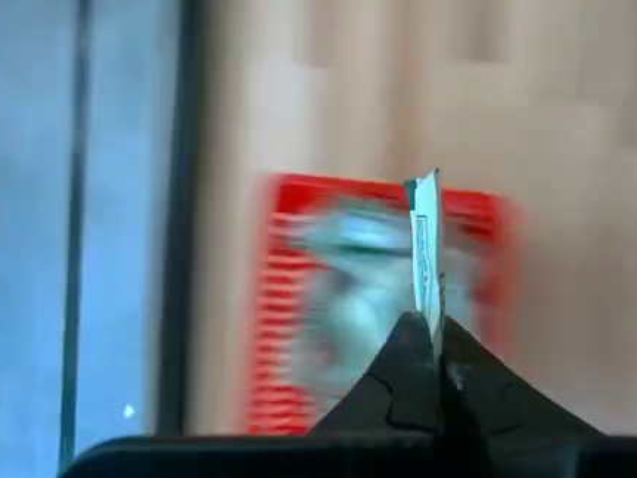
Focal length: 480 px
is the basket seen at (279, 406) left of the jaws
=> yes
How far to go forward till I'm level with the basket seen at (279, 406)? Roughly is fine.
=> 0.09 metres
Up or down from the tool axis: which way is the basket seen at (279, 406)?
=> down
